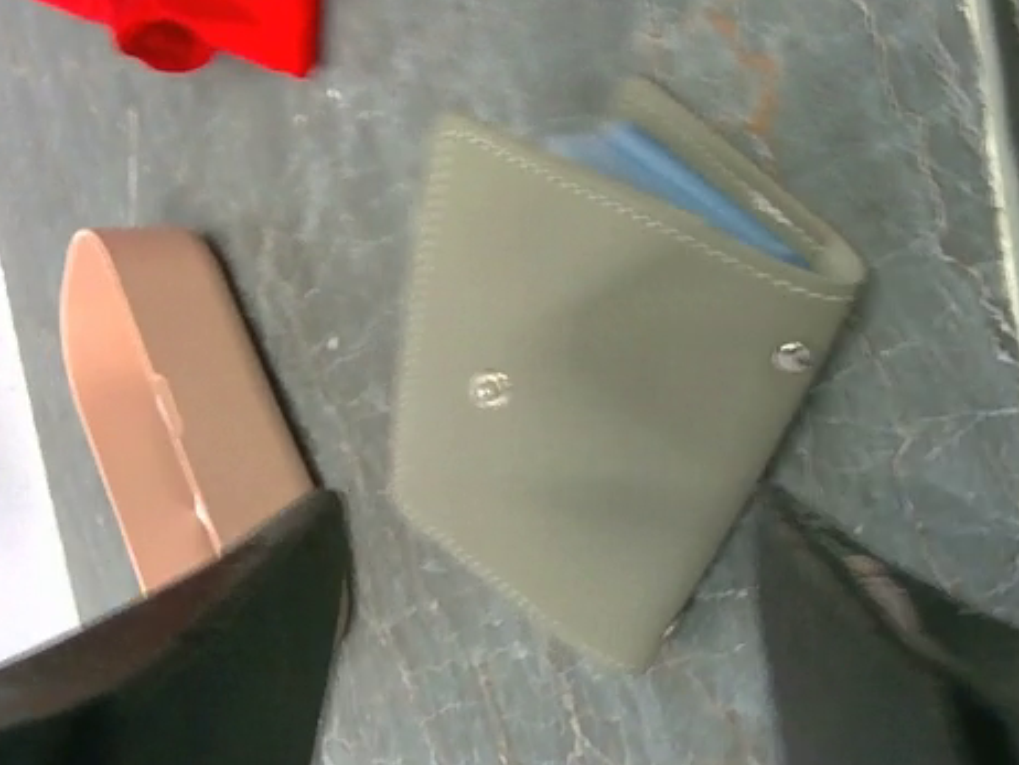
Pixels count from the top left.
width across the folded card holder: 0.083 metres
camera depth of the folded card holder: 0.189 metres
